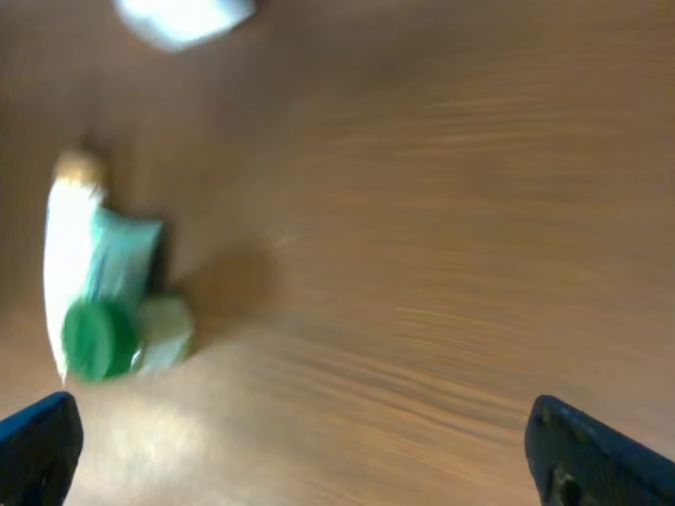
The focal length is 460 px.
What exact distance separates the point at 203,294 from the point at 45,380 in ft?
0.895

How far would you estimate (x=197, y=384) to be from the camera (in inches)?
15.29

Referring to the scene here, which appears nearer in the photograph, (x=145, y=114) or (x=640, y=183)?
(x=640, y=183)

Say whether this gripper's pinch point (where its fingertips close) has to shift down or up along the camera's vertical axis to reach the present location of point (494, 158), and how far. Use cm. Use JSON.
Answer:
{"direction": "up", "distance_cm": 9.1}

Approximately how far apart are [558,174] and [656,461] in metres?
0.223

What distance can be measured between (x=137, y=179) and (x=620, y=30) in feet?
1.295

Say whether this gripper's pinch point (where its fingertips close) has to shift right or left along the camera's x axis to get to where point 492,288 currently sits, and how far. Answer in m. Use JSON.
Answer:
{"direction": "right", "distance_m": 0.100}

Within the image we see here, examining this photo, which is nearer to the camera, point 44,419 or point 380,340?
point 44,419

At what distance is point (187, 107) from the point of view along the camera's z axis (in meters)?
0.404

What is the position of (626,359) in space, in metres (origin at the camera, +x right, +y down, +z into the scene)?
(0.149, 0.055, 0.248)

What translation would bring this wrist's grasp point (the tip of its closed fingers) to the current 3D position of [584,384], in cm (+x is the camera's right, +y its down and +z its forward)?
(14.1, 3.7, 16.2)

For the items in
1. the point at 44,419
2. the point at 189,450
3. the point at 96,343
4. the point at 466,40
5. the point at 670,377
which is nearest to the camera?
the point at 44,419

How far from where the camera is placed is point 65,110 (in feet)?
1.633

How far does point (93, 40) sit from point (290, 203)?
12.98 inches

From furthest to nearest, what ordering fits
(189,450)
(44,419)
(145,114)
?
(145,114) → (189,450) → (44,419)

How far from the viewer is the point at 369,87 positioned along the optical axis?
321 mm

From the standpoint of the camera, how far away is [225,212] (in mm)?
379

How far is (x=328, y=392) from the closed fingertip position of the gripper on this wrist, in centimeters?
24.3

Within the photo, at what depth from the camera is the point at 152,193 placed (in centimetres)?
42.3

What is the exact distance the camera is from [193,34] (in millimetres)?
392

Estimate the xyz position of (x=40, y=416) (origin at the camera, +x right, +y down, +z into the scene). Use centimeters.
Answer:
(-5.3, 2.9, 7.7)

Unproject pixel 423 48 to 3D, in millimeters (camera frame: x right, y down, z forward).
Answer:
(56, -134, 303)

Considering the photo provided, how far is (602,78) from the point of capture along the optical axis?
25.7 centimetres

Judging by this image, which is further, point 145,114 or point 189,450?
point 145,114

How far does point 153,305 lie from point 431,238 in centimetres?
22.8

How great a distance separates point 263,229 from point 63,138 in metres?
0.312

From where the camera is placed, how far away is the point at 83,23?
1.598ft
